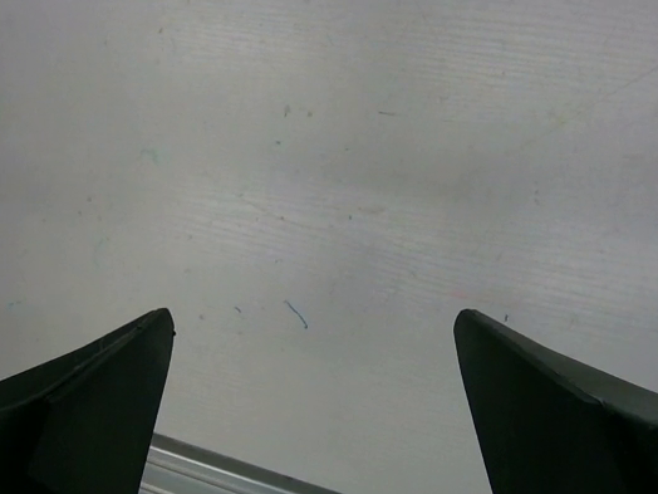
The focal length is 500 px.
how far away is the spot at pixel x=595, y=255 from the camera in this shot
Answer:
approx. 28.0 cm
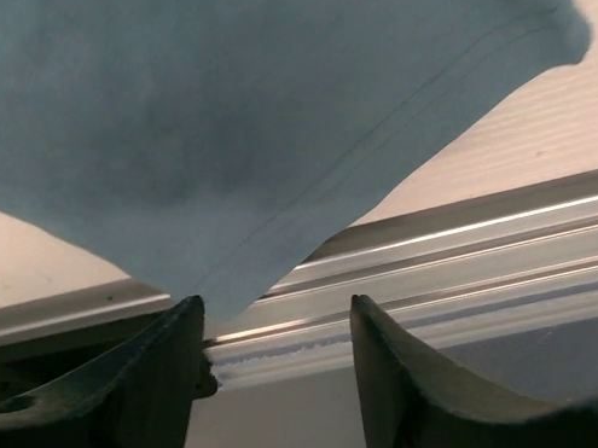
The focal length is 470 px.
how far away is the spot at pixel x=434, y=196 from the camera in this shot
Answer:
approx. 18.9 cm
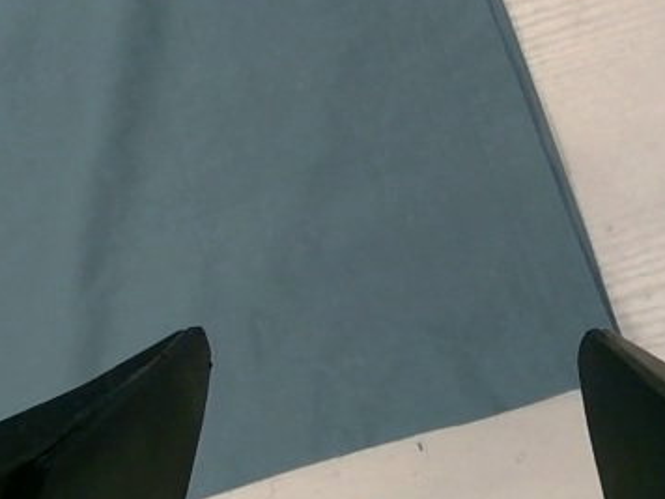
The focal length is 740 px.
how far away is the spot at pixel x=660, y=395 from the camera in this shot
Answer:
approx. 10.1 cm
